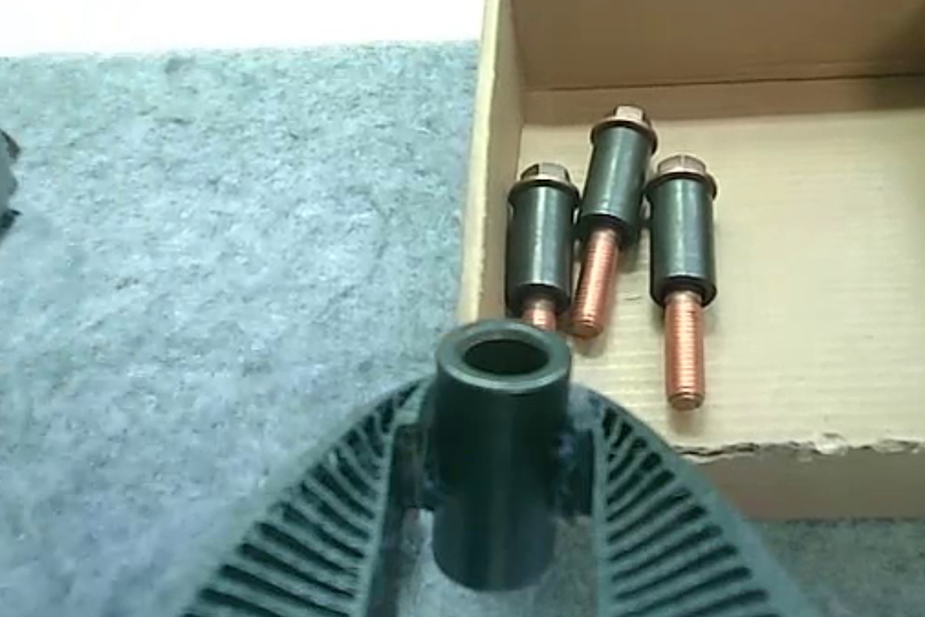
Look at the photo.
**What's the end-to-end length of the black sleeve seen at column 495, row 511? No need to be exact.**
The real-world length of the black sleeve seen at column 495, row 511 comes to approximately 4 cm.

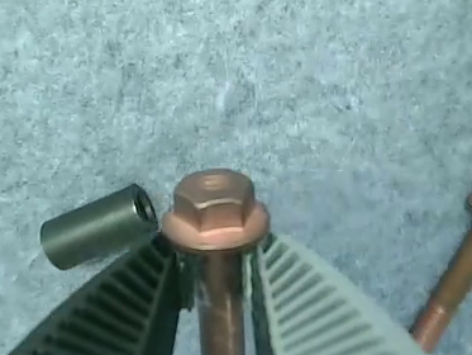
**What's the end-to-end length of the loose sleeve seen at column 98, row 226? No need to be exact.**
The real-world length of the loose sleeve seen at column 98, row 226 comes to approximately 4 cm.

